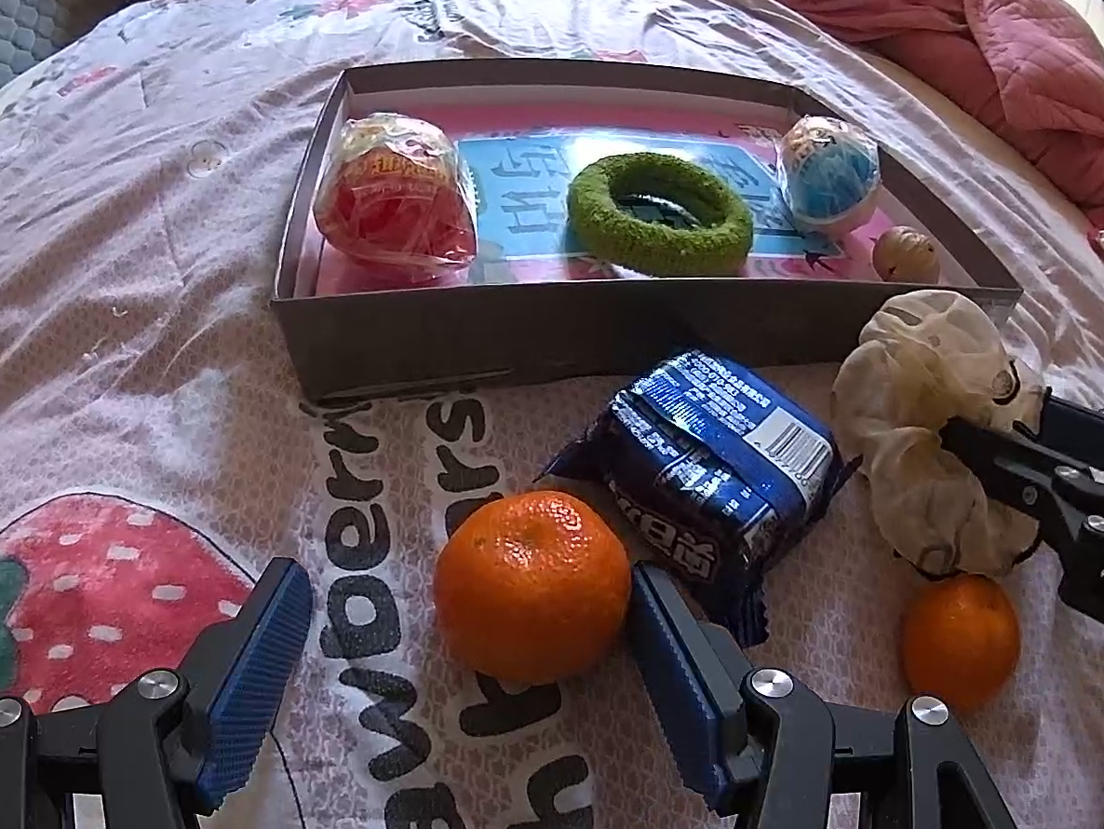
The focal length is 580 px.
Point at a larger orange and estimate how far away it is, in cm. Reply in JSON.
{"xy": [532, 588], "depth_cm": 10.0}
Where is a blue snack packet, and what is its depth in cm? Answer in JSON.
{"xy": [721, 473], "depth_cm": 11.4}
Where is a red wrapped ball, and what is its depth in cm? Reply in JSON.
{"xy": [392, 205], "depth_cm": 16.5}
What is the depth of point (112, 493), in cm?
14.0
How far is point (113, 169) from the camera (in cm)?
26.6
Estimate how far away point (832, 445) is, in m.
0.12
